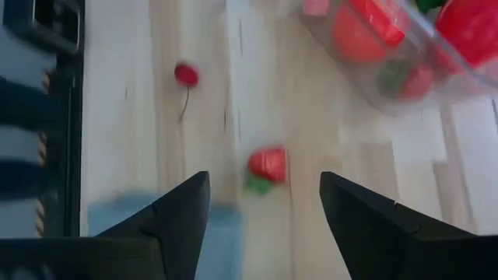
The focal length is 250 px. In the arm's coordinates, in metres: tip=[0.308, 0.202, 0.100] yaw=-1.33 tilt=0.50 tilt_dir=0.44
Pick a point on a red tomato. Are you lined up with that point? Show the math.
Red tomato: pixel (363, 43)
Spot straight below the gripper: (274, 177)
Error right in the image ≈ 0.067 m
Error up in the image ≈ 0.099 m
Image right, in the arm's axes = (cos(yaw), sin(yaw)) = (cos(-1.33), sin(-1.33)) = (0.238, -0.971)
Image up, in the arm's axes = (-sin(yaw), cos(yaw)) = (0.971, 0.238)
Move = error right × image right + error up × image up = 0.067 × (0.238, -0.971) + 0.099 × (0.971, 0.238) = (0.112, -0.041) m
Goal = tip + move = (0.308, 0.202) + (0.112, -0.041) = (0.420, 0.161) m
Distance to move = √(0.112² + (-0.041)²) = 0.119 m
Lined up (within 0.02 m)? 0.119 ≥ 0.02, so no
